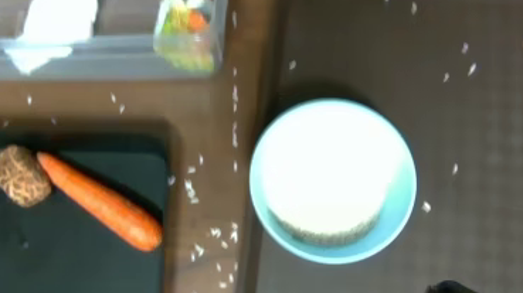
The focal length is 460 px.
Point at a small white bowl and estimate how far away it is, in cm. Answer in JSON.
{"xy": [318, 119], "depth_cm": 36.1}
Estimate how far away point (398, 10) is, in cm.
40.9
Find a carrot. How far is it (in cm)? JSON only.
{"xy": [119, 214], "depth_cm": 37.0}
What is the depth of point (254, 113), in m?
0.407
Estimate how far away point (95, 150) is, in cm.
41.4
